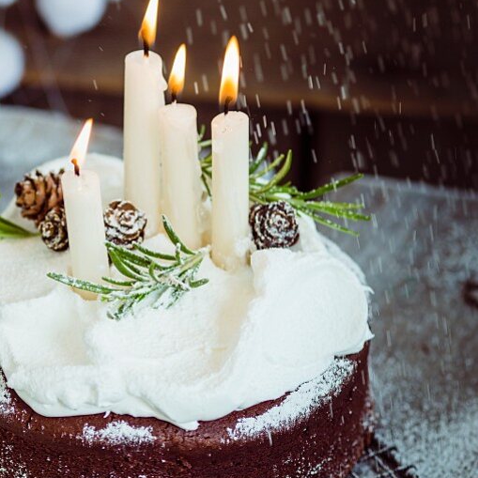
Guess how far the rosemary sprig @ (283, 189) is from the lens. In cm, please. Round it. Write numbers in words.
Eighty-six centimetres
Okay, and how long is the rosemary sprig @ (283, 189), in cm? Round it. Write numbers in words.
Nine centimetres
